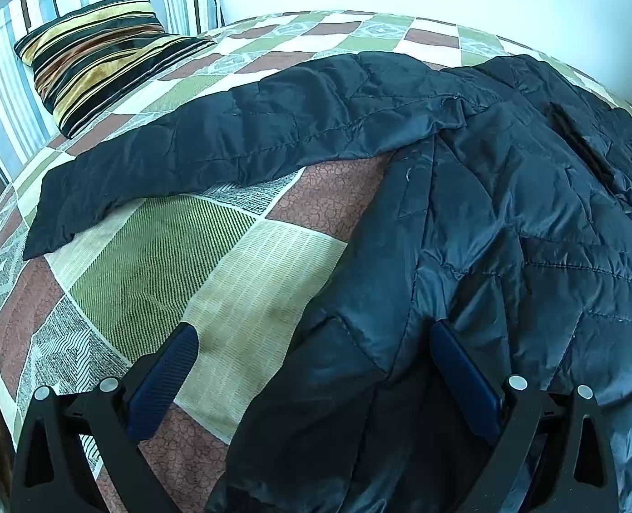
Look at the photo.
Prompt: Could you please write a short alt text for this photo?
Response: A dark quilted jacket lies on a bed with a patchwork-patterned cover, with two gripper fingers in the foreground.

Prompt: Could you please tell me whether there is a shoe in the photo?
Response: No, there is no shoe in view.

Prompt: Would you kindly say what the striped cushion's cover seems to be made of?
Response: It seems to be made of fabric.

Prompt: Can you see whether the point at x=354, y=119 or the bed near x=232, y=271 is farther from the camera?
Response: Probably the point at x=354, y=119.

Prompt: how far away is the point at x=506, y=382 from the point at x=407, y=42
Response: It comes to 48 centimeters.

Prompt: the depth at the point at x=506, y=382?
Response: 6 centimeters, roughly.

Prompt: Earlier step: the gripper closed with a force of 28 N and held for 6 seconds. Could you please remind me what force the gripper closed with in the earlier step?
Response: 28 N

